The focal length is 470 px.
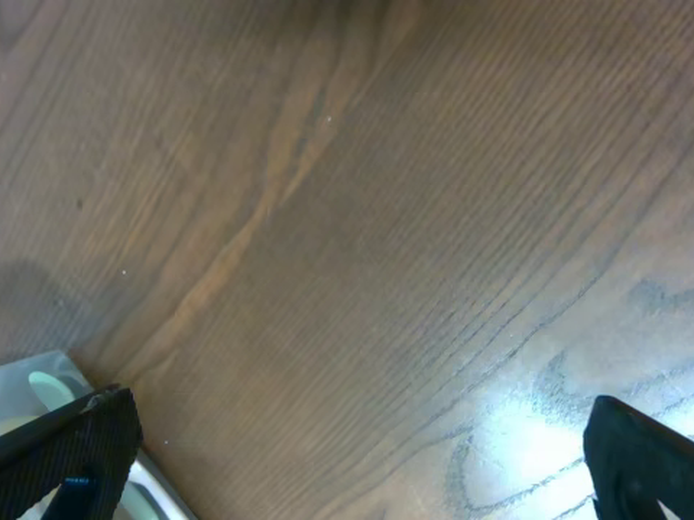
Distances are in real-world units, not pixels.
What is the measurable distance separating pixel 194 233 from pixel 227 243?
1.08 inches

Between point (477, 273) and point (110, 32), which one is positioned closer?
point (477, 273)

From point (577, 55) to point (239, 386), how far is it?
29.2 cm

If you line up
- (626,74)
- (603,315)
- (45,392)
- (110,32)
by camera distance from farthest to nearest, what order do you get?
(45,392), (110,32), (603,315), (626,74)

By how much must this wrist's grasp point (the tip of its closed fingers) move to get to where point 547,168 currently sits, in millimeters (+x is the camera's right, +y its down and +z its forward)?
(104, -83, 149)

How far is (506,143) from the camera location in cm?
24.9

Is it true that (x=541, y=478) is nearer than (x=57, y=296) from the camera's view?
Yes

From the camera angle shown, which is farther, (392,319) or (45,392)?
(45,392)

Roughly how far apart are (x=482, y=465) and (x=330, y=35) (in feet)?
0.898

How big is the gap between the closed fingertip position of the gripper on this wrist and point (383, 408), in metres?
0.216

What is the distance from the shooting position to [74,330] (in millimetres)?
384

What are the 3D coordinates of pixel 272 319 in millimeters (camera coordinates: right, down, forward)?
(-50, 40, 318)

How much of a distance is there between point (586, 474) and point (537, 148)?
18.7 centimetres

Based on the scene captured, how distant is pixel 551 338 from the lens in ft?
0.848

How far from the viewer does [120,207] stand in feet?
1.136

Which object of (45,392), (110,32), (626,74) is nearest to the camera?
(626,74)

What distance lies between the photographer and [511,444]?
27.7cm

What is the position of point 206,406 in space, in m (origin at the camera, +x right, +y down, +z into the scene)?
(-0.105, 0.109, 0.350)

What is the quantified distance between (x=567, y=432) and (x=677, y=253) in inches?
4.52

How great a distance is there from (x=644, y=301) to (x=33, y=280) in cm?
44.1

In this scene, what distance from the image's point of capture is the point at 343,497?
32.3 cm

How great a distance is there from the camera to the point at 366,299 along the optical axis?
0.958 ft

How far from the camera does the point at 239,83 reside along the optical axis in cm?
29.7

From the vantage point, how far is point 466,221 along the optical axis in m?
0.263

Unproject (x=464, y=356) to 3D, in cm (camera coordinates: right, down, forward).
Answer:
(7.0, 5.7, 27.7)

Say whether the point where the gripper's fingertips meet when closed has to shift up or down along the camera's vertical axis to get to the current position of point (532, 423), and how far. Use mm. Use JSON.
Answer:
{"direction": "down", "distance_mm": 61}

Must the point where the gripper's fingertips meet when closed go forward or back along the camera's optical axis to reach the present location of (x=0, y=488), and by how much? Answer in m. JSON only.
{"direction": "back", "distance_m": 0.030}
